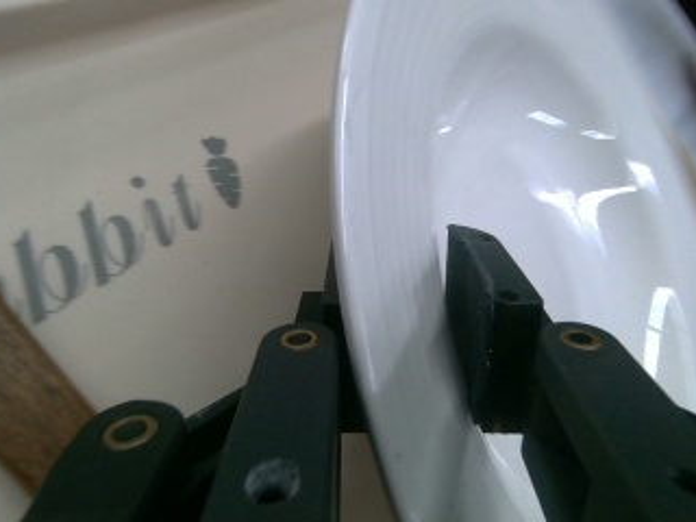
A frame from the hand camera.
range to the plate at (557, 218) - 16.8 cm
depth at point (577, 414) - 5.7 cm
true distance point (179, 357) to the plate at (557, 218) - 13.5 cm
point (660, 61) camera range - 33.4 cm
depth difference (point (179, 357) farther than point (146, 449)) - 4.9 cm
